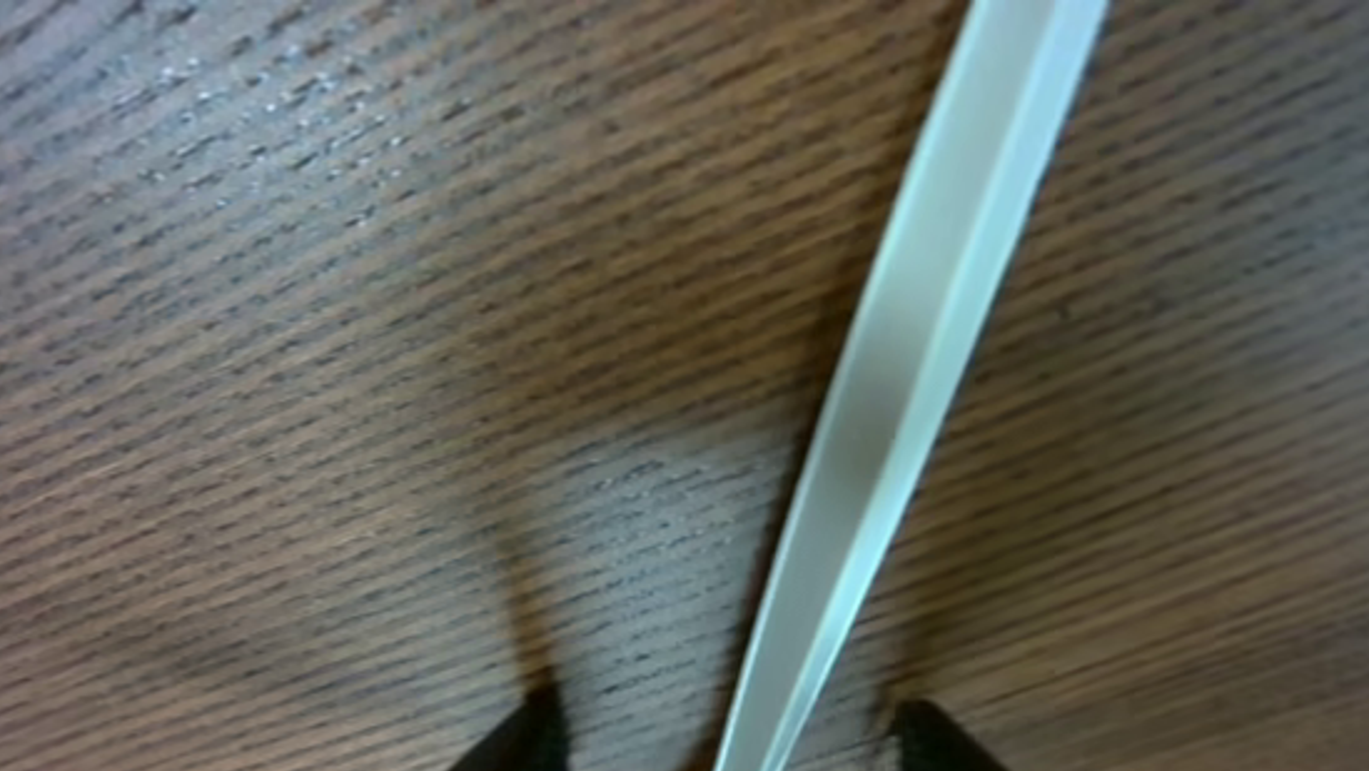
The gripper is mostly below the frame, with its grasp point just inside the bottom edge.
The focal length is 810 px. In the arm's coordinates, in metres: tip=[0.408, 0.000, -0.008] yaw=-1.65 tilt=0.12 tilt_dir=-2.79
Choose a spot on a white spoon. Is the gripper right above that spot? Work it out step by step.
White spoon: pixel (1026, 38)
Where the gripper would land: (728, 723)
Error right in the image ≈ 0.022 m
Error up in the image ≈ 0.073 m
Image right, in the arm's axes = (cos(yaw), sin(yaw)) = (cos(-1.65), sin(-1.65)) = (-0.079, -0.997)
Image up, in the arm's axes = (-sin(yaw), cos(yaw)) = (0.997, -0.079)
Move = error right * image right + error up * image up = 0.022 * (-0.079, -0.997) + 0.073 * (0.997, -0.079) = (0.071, -0.028) m
New position = tip + move = (0.408, 0.000) + (0.071, -0.028) = (0.479, -0.028) m
Distance to move = sqrt(0.071^2 + (-0.028)^2) = 0.076 m
Lined up (within 0.02 m)? 0.076 >= 0.02, so no
